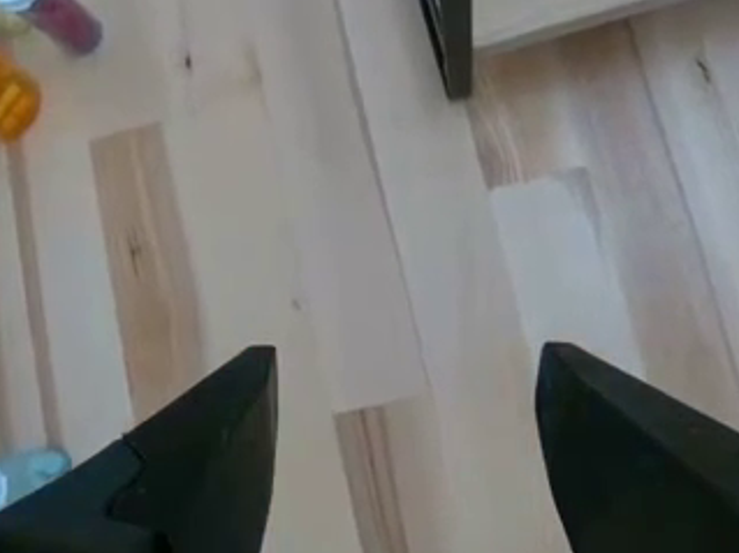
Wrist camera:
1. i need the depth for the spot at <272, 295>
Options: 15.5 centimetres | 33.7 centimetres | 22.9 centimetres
33.7 centimetres
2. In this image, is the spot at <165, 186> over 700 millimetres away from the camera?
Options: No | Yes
No
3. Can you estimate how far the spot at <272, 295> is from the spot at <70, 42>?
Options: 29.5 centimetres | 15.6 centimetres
15.6 centimetres
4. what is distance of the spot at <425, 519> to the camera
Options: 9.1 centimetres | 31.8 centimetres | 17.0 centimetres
31.8 centimetres
